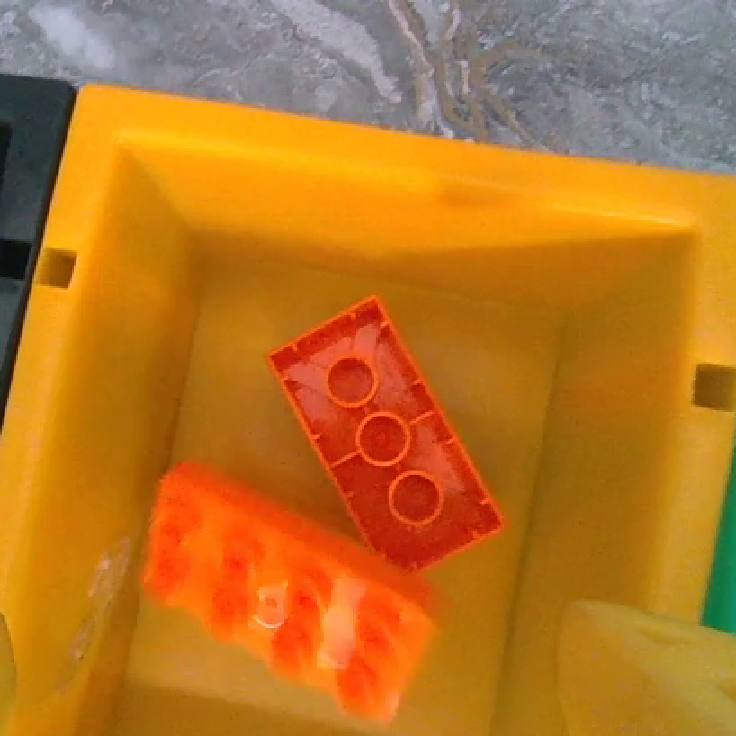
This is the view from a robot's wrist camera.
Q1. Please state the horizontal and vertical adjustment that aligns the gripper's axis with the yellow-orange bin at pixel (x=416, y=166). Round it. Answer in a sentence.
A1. In the gripper frame, pointing the fingers straight at the yellow-orange bin at pixel (x=416, y=166) calls for a shift of 2 centimetres to the right and 5 centimetres up.

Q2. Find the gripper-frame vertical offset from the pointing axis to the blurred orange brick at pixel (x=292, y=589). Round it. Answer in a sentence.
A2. For the arm to point straight at the blurred orange brick at pixel (x=292, y=589), its up/down shift in gripper coordinates is 3 centimetres down.

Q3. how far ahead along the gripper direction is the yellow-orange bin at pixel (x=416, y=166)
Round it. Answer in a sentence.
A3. The approach-axis offset between the TCP and the yellow-orange bin at pixel (x=416, y=166) is 5 centimetres.

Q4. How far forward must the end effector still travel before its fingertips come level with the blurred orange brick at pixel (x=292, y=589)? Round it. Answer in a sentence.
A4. Measured along the approach axis, the fingertips are short of the blurred orange brick at pixel (x=292, y=589) by 4 centimetres.

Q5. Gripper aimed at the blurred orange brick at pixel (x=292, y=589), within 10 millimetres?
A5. no

